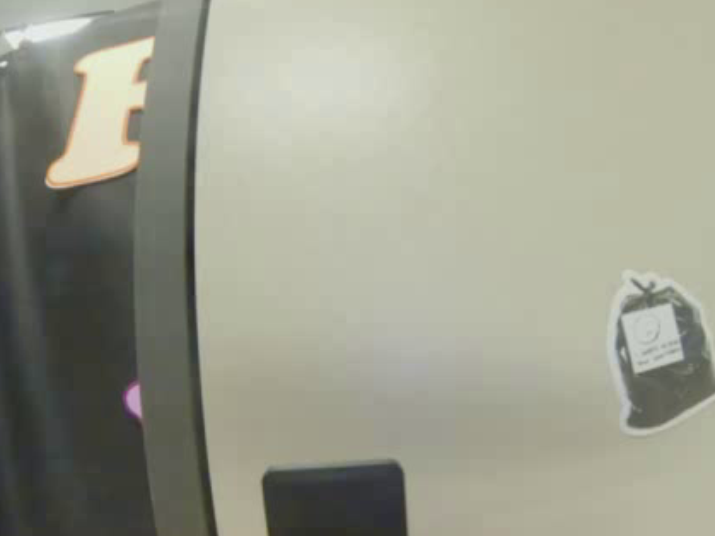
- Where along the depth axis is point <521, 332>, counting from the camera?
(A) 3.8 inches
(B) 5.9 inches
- (B) 5.9 inches
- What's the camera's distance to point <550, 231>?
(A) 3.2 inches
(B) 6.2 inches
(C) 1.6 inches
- (B) 6.2 inches
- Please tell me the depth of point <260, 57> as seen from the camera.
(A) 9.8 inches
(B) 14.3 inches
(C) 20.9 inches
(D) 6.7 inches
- (D) 6.7 inches
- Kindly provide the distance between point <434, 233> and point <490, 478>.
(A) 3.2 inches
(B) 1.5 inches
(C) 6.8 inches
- (A) 3.2 inches
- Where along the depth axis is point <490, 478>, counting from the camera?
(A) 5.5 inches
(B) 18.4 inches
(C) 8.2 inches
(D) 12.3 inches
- (A) 5.5 inches
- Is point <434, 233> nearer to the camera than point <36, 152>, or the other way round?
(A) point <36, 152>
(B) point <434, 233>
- (B) point <434, 233>
